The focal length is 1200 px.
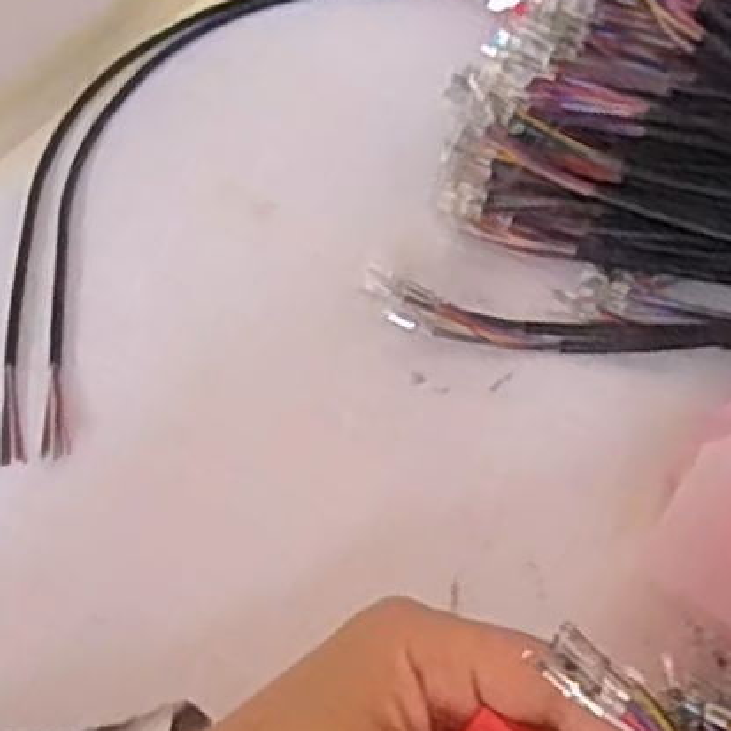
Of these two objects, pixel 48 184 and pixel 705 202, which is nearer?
pixel 705 202

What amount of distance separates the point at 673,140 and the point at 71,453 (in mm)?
274

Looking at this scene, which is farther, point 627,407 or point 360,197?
point 360,197

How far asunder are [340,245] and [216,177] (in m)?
0.074

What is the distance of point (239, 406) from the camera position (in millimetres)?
480

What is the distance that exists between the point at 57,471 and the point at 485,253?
204mm

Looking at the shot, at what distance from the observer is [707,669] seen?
370mm

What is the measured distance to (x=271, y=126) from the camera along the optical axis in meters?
0.586

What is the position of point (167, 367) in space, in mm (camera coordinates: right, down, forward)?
(-82, 1, 493)

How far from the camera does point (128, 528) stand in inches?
17.33

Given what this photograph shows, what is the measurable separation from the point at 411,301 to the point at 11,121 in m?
0.226

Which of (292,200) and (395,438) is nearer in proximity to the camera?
(395,438)

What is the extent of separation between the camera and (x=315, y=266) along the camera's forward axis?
524 mm

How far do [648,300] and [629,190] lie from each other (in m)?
0.048

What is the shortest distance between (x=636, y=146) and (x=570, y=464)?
5.69 inches

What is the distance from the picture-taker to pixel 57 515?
1.448ft

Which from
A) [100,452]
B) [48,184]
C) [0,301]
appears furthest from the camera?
[48,184]

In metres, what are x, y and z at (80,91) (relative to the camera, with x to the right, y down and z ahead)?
(-0.142, -0.135, 0.604)

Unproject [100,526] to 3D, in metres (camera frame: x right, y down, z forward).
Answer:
(-0.100, 0.060, 0.440)

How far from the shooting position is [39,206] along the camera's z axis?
55.6 centimetres

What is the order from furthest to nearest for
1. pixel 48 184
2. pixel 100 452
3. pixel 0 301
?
pixel 48 184, pixel 0 301, pixel 100 452

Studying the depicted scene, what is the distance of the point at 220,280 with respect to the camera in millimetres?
520

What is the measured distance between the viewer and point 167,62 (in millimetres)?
626
